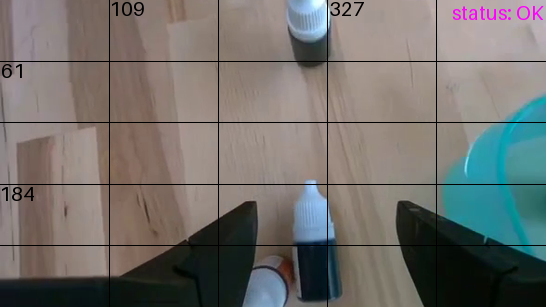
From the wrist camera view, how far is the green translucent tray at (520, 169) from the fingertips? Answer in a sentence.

The gap is 8.9 centimetres.

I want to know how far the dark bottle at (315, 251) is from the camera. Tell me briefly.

Close to 11.5 centimetres.

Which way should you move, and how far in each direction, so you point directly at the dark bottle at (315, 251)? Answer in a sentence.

Move the gripper 0.4 centimetres left and 1.7 centimetres down.

